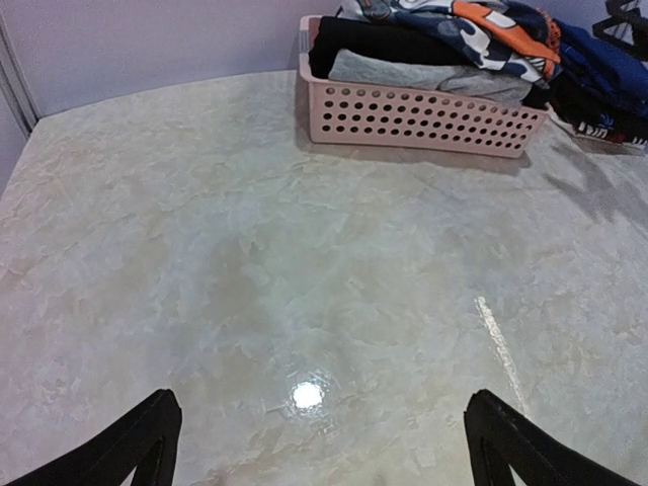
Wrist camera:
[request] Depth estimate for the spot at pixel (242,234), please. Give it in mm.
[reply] Roughly 290 mm
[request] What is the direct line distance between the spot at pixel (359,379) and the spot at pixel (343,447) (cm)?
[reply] Roughly 4.9 cm
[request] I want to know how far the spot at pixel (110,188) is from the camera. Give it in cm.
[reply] Roughly 31.2 cm
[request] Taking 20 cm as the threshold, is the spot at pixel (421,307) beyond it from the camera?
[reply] Yes
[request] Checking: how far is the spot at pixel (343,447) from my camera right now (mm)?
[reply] Roughly 196 mm
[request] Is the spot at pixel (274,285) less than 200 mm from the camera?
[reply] No
